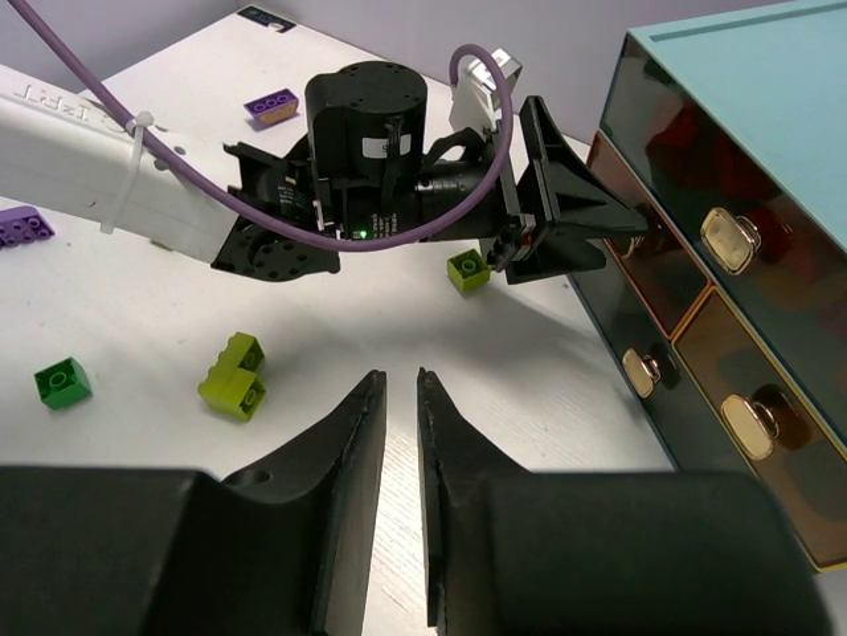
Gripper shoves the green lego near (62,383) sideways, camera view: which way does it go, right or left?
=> left
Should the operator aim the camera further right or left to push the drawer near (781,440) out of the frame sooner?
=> left
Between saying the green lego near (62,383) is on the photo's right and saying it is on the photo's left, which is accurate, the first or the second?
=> the second
